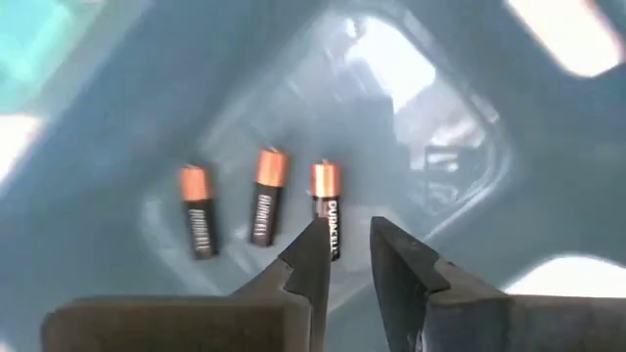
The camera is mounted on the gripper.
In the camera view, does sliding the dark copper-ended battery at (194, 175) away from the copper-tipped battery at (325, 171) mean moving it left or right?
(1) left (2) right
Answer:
(1)
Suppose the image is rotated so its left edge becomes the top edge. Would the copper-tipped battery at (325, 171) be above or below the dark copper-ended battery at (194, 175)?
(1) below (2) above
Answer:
(1)
